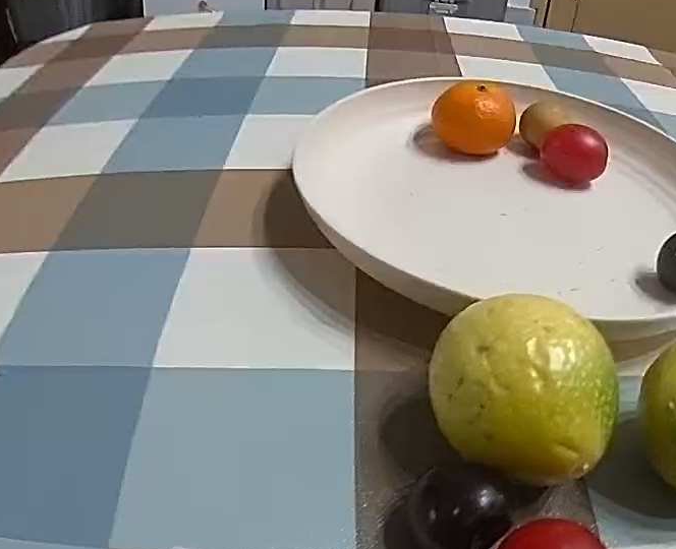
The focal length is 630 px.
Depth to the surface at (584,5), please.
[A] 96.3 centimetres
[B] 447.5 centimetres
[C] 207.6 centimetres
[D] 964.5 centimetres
[C]

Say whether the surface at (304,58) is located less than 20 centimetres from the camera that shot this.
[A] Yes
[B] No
[B]

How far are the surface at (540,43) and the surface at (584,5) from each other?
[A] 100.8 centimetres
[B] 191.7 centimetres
[B]

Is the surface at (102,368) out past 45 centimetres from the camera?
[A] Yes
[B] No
[B]

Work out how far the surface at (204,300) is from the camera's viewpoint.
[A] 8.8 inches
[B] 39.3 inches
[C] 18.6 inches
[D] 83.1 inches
[A]

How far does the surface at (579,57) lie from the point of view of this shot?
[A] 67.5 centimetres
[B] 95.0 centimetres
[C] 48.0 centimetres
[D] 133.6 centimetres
[C]

